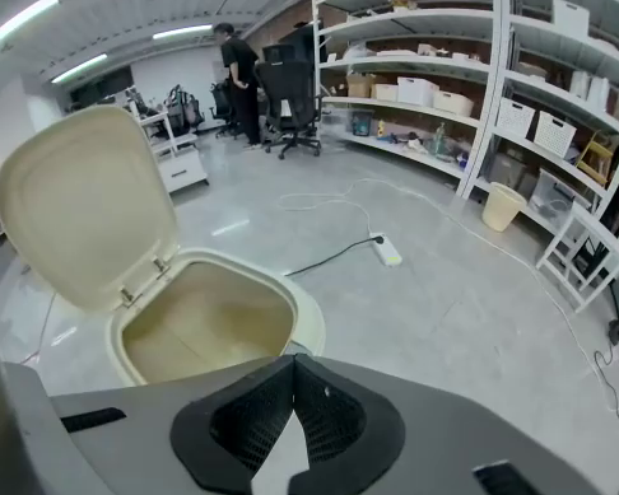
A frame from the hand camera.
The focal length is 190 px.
Question: Tell me which of the spot at x=446, y=154 and the spot at x=466, y=261 sits nearer to the lens.
Answer: The spot at x=466, y=261

Question: Quick one: the spot at x=212, y=126 nearer the lens than the spot at x=358, y=153? True or false?
Answer: False

Question: Is the spot at x=201, y=159 or is the spot at x=184, y=155 the farther one from the camera?
Answer: The spot at x=201, y=159

Question: What is the direct line distance between the spot at x=466, y=261 and the spot at x=201, y=159? Give it in m. A rough figure will do.
Answer: Around 3.0 m

Question: depth from camera for the spot at x=172, y=120
Give it in m. A rough figure will do.
Answer: Around 2.4 m

